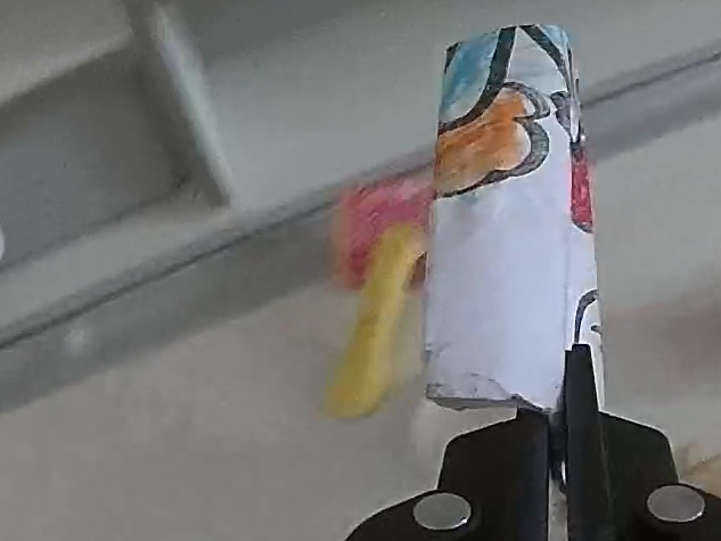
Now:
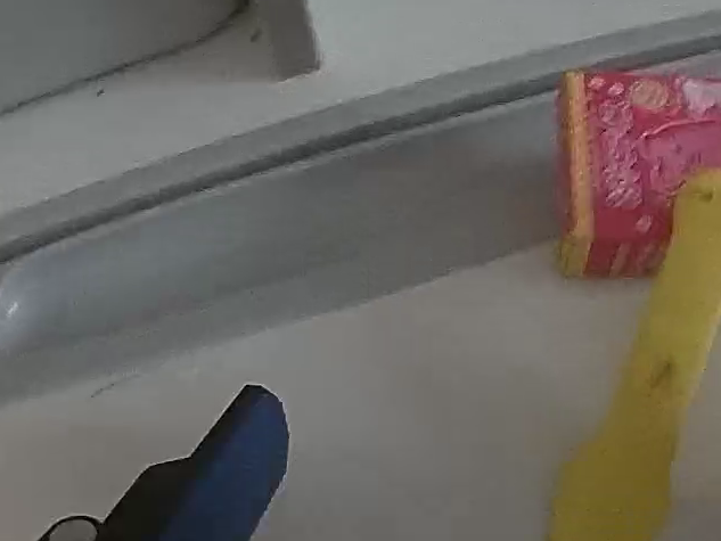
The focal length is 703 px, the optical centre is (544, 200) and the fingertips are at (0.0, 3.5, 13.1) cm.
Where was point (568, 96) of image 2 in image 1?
[342, 199]
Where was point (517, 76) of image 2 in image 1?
[337, 192]
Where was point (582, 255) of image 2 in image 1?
[344, 276]
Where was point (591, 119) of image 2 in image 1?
[352, 210]
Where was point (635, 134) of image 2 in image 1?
[372, 214]
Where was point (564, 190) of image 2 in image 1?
[334, 248]
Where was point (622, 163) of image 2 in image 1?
[364, 229]
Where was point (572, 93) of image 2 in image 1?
[344, 198]
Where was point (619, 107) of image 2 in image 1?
[367, 201]
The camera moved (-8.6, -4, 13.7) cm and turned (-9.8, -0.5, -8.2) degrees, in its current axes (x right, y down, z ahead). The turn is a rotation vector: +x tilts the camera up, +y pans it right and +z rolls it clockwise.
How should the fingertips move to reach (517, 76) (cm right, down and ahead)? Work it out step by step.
In image 1: (337, 192)
Lens distortion: too large to triangulate
Depth by eye ~ 18.2 cm
Right of the camera = (x - centre x) * depth / focal length = (517 - 544) * 18.2 / 703 = -0.7 cm
Down from the camera = (y - centre y) * depth / focal length = (76 - 200) * 18.2 / 703 = -3.2 cm
From the fingertips = (right, down, depth) - fingertips = (-0.7, -3.2, 18.2) - (0.0, 3.5, 13.1) = (-0.7, -6.7, 5.1) cm
Between the fingers? no
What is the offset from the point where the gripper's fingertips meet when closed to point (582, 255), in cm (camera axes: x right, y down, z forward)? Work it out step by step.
In image 1: (344, 276)
Lens distortion: small
With the camera's turn undone = (344, 276) rotated by (9.8, 0.5, 8.2) degrees = (351, 127)
Parallax in x = 351 - 582 = -231 px
Pixels from centre = 351 - 544 = -193 px
Depth = (focal length * move right - pixels from centre * move ahead) / parallax = (703 * (-8.6) - (-193) * 13.7) / (-231) = (-6045.8 - (-2644.1)) / (-231) = -3401.7 / (-231) = 14.7 cm
Right of the camera = (x - centre x) * depth / focal length = (582 - 544) * 14.7 / 703 = 0.8 cm
Down from the camera = (y - centre y) * depth / focal length = (255 - 200) * 14.7 / 703 = 1.2 cm
From the fingertips = (right, down, depth) - fingertips = (0.8, 1.2, 14.7) - (0.0, 3.5, 13.1) = (0.8, -2.3, 1.6) cm
Between the fingers? no
